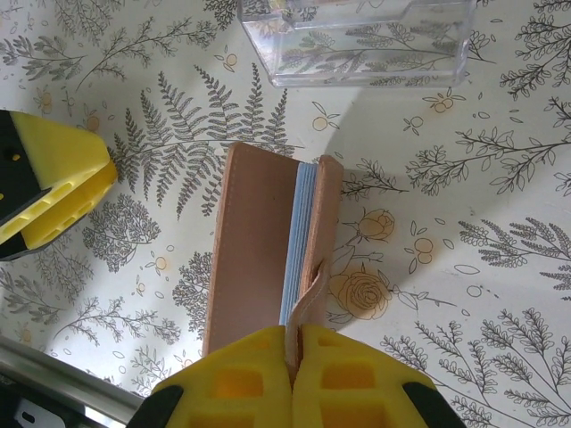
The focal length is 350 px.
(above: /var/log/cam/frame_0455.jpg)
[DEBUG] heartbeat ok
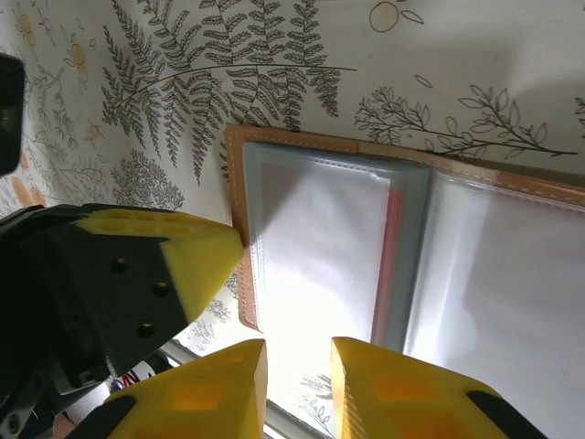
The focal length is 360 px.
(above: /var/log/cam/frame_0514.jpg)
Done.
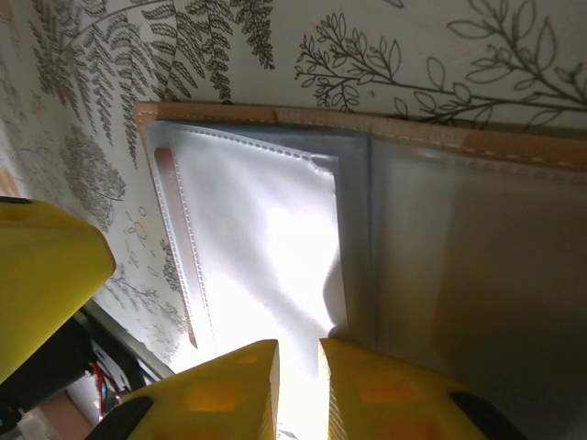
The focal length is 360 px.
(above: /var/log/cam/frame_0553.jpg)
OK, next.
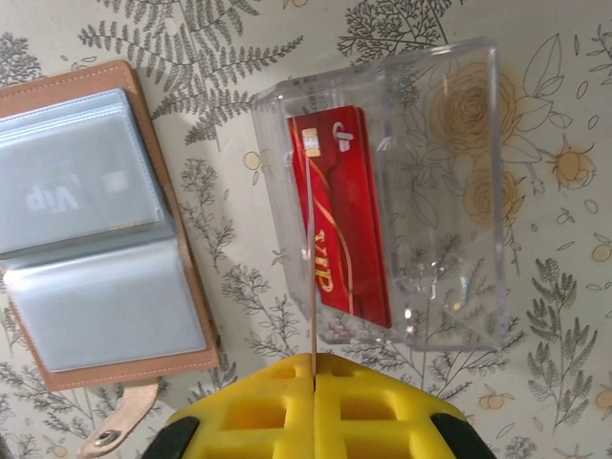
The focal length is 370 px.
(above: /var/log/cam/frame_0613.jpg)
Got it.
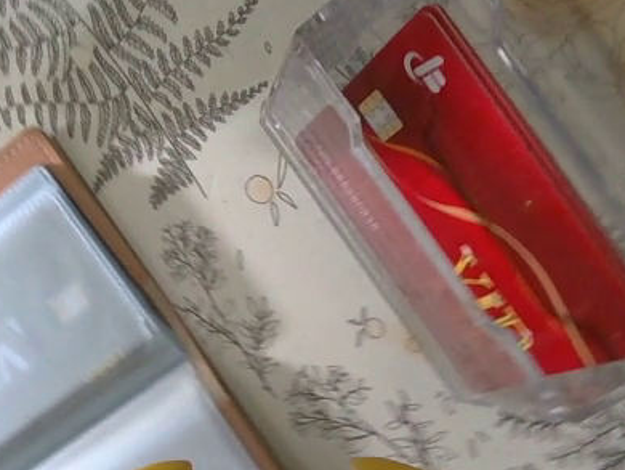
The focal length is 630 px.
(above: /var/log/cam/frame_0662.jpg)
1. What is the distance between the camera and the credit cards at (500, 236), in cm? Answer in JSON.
{"answer_cm": 14.1}
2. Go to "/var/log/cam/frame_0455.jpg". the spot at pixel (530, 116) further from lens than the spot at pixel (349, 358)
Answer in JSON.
{"answer": true}
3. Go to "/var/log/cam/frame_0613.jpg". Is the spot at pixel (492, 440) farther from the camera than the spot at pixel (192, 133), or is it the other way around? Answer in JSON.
{"answer": "spot at pixel (492, 440)"}
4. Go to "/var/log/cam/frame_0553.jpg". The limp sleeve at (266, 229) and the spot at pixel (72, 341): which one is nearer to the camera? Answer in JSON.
{"answer": "limp sleeve at (266, 229)"}
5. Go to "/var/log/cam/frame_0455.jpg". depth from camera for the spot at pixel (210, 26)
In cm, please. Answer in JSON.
{"answer_cm": 22.4}
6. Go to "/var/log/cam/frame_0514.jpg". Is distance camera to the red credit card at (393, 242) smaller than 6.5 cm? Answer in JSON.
{"answer": false}
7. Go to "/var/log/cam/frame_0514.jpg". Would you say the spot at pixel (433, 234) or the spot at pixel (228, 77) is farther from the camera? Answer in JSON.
{"answer": "spot at pixel (228, 77)"}
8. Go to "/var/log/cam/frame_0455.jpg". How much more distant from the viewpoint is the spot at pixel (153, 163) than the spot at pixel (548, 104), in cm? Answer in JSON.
{"answer_cm": 8.5}
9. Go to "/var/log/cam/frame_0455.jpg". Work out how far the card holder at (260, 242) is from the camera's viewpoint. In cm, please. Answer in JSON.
{"answer_cm": 15.9}
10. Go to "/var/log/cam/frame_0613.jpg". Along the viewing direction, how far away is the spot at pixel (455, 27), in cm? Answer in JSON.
{"answer_cm": 15.9}
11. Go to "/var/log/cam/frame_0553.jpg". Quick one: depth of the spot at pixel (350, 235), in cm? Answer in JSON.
{"answer_cm": 8.0}
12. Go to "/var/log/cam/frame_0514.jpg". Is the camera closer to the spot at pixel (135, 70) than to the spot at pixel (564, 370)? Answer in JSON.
{"answer": false}
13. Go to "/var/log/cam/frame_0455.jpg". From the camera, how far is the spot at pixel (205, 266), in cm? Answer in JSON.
{"answer_cm": 23.0}
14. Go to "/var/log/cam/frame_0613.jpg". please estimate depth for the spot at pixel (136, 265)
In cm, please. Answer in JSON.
{"answer_cm": 18.5}
